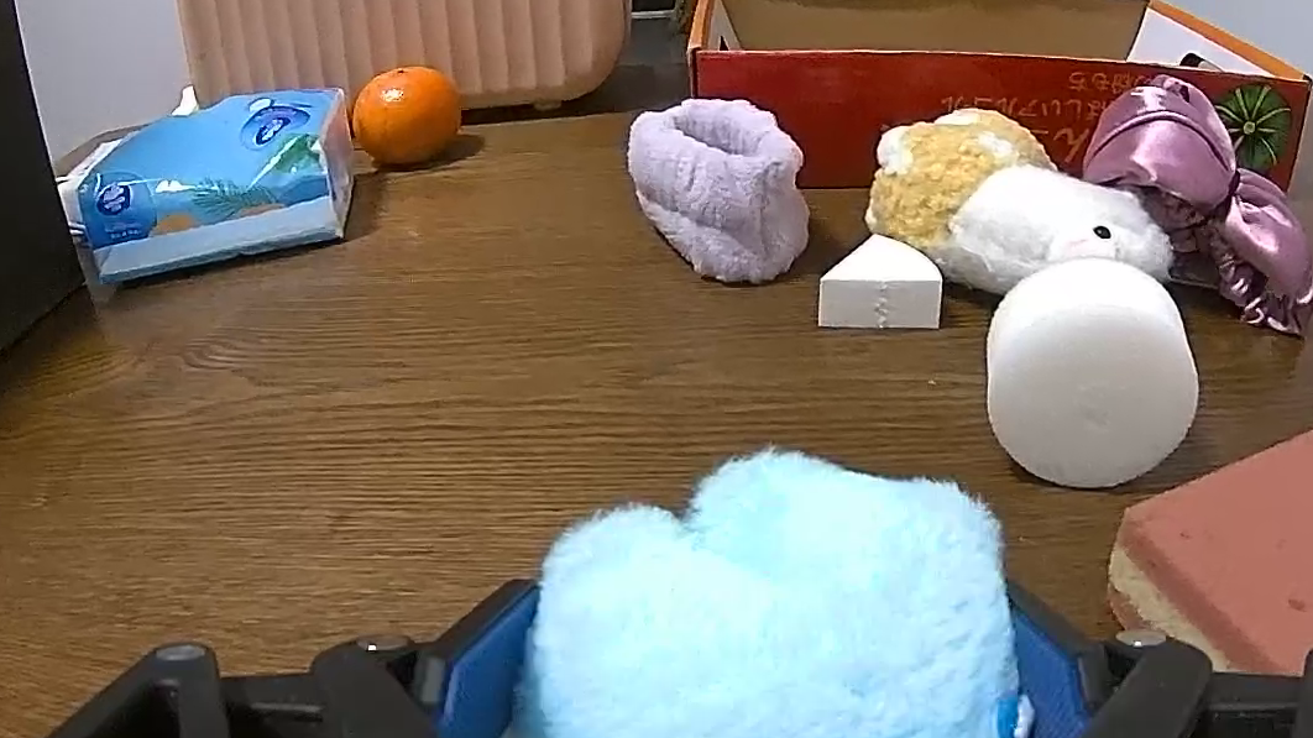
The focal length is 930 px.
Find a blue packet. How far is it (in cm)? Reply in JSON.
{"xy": [237, 176], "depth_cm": 37.7}
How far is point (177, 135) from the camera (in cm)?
38.9
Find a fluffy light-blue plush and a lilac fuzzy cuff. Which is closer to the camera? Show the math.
Fluffy light-blue plush: pixel (773, 666), depth ≈ 11.5 cm
Lilac fuzzy cuff: pixel (711, 169), depth ≈ 34.5 cm
Compare the depths: 11.5 < 34.5
Closer: fluffy light-blue plush
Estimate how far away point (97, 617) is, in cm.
20.7
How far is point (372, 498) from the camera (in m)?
0.256
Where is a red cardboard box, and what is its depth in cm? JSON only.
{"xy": [842, 64], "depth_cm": 41.3}
